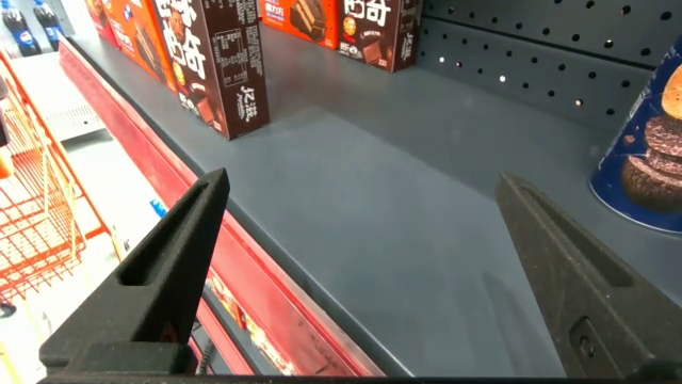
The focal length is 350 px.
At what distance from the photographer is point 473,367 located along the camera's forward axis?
0.165 metres

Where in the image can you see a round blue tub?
[645,149]
